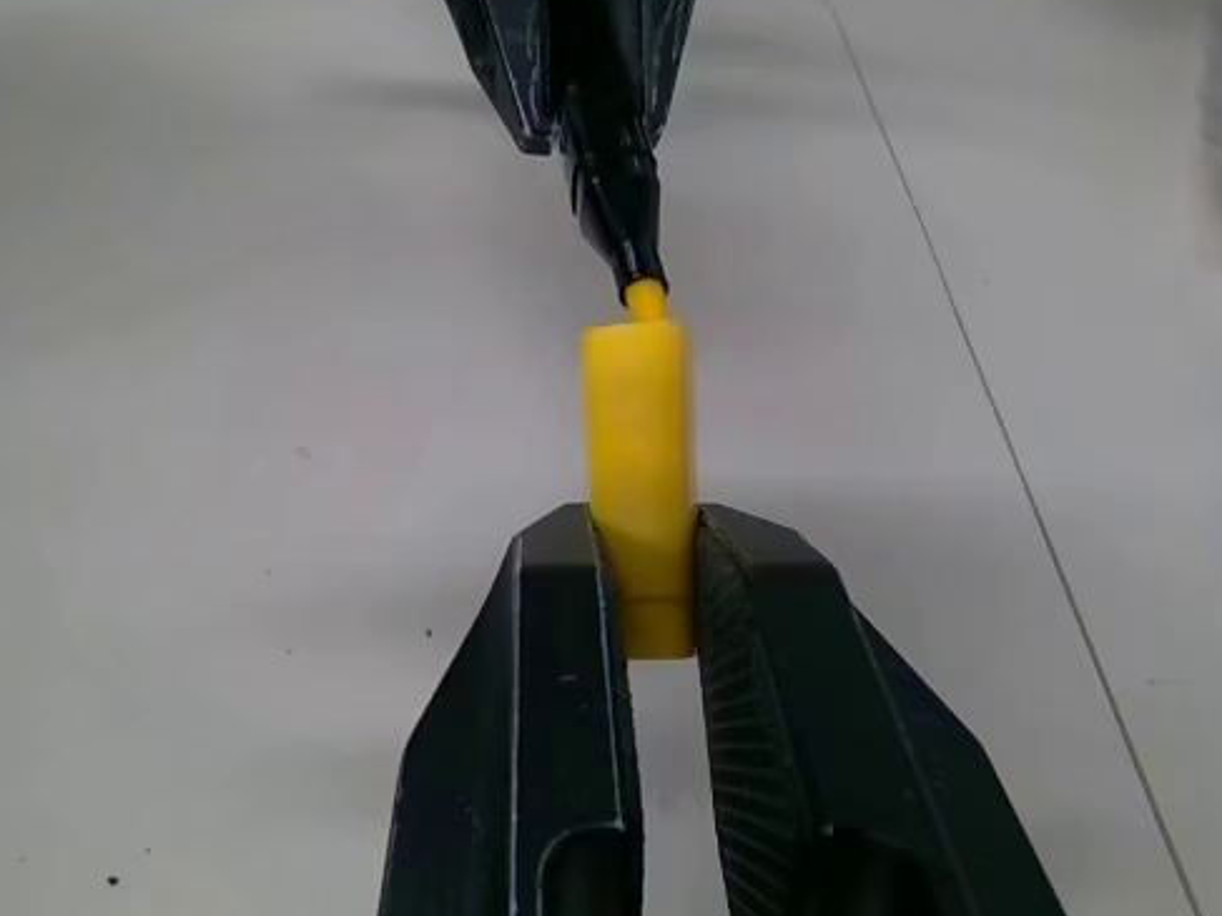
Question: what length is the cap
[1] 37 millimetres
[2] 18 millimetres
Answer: [1] 37 millimetres

